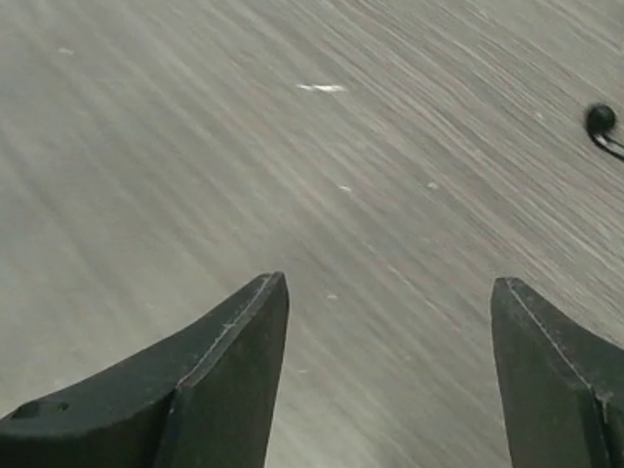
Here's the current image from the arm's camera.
How far off are the gripper fingertips from the black earbud at [601, 121]?
Distance is 188 millimetres.
